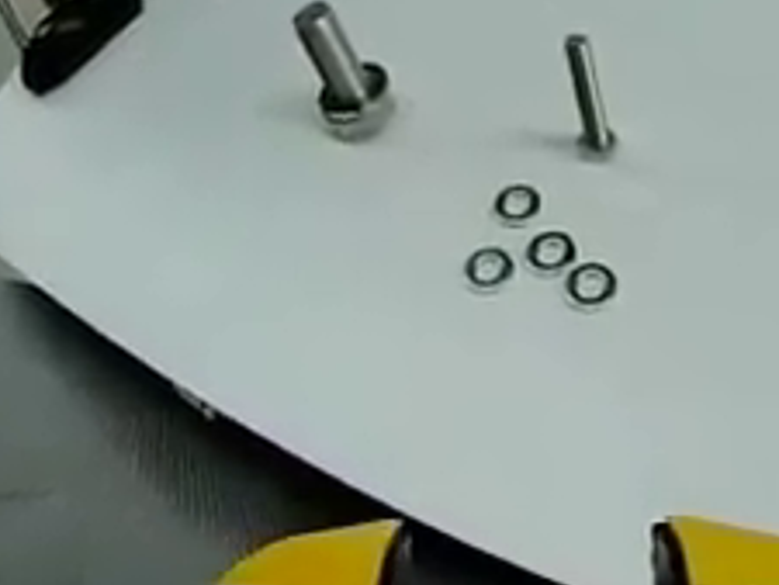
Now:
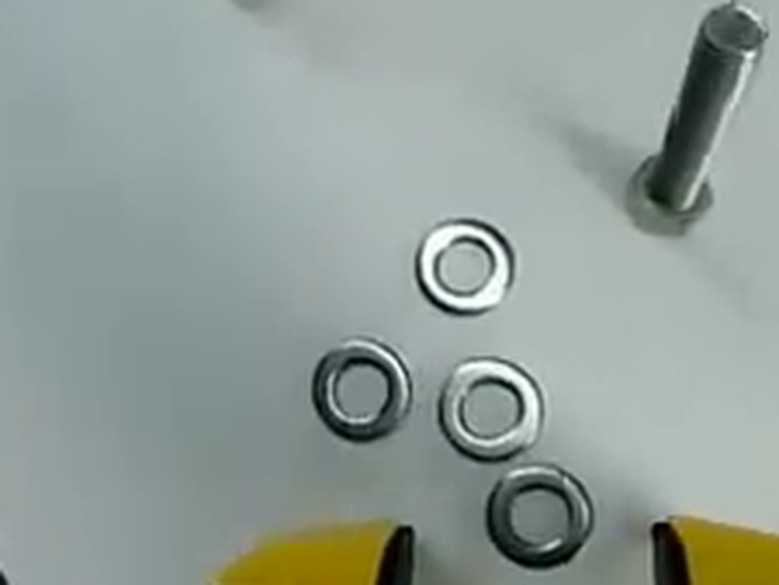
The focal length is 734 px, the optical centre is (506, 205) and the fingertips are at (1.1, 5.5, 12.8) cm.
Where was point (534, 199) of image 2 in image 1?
[537, 168]
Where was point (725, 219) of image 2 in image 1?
[633, 142]
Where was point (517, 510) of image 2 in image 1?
[578, 311]
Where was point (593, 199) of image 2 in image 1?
[563, 158]
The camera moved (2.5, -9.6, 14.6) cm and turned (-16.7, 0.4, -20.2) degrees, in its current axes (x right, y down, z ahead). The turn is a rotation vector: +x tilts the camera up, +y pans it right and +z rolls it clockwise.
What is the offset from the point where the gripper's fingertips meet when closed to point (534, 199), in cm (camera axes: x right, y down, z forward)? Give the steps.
Same point in image 1: (537, 168)
Lens distortion: small
Without the rotation = (537, 168) rotated by (16.7, -0.4, 20.2) degrees = (584, -38)
Disparity in y = -38 − 199 = -237 px
Pixels from centre = -38 − 205 = -243 px
Depth = (focal length × move down − pixels from centre × move ahead) ÷ disparity = (734 × (-9.6) − (-243) × 14.6) ÷ (-237) = (-7046.4 − (-3547.8)) ÷ (-237) = -3498.6 ÷ (-237) = 14.8 cm
Right of the camera = (x − centre x) × depth ÷ focal length = (534 − 506) × 14.8 ÷ 734 = 0.6 cm
Down from the camera = (y − centre y) × depth ÷ focal length = (199 − 205) × 14.8 ÷ 734 = -0.1 cm
Offset = (right, down, depth) − fingertips = (0.6, -0.1, 14.8) − (1.1, 5.5, 12.8) = (-0.5, -5.6, 2.0) cm
Would the fingertips close on that exact spot? no
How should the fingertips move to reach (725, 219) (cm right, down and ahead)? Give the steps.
Same point in image 1: (633, 142)
Lens distortion: small
Without the rotation = (633, 142) rotated by (16.7, -0.4, 20.2) degrees = (689, -29)
Disparity in y = -29 − 219 = -248 px
Pixels from centre = -29 − 205 = -234 px
Depth = (focal length × move down − pixels from centre × move ahead) ÷ disparity = (734 × (-9.6) − (-234) × 14.6) ÷ (-248) = (-7046.4 − (-3416.4)) ÷ (-248) = -3630 ÷ (-248) = 14.6 cm
Right of the camera = (x − centre x) × depth ÷ focal length = (725 − 506) × 14.6 ÷ 734 = 4.4 cm
Down from the camera = (y − centre y) × depth ÷ focal length = (219 − 205) × 14.6 ÷ 734 = 0.3 cm
Offset = (right, down, depth) − fingertips = (4.4, 0.3, 14.6) − (1.1, 5.5, 12.8) = (3.3, -5.2, 1.8) cm
Would the fingertips close on that exact spot? no
